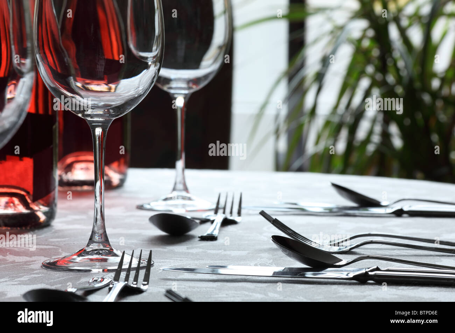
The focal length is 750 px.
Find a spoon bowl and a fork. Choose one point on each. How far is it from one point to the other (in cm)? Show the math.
Spoon bowl: at (305, 252), depth ≈ 49.8 cm
Fork: at (133, 285), depth ≈ 45.1 cm
Offset across the image ≈ 10.8 cm
Depth offset = 49.8 - 45.1 = 4.7 cm
Total distance = sqrt(offset across the image^2 + depth offset^2) = sqrt(10.8^2 + 4.7^2) = 11.8 cm
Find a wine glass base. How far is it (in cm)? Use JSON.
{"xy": [93, 261], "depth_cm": 50.6}
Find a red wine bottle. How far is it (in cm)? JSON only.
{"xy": [84, 152], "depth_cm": 85.0}
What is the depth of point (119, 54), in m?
0.499
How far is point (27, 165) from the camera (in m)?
0.628
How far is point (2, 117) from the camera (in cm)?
41.9
